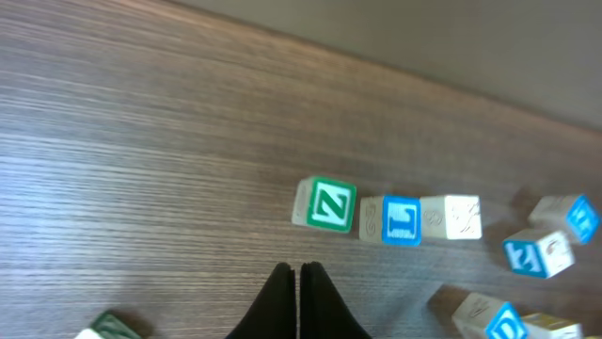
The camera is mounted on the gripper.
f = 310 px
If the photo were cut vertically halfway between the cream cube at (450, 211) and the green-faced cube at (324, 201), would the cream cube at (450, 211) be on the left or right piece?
Right.
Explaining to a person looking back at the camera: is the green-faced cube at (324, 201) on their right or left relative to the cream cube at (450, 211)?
Right.
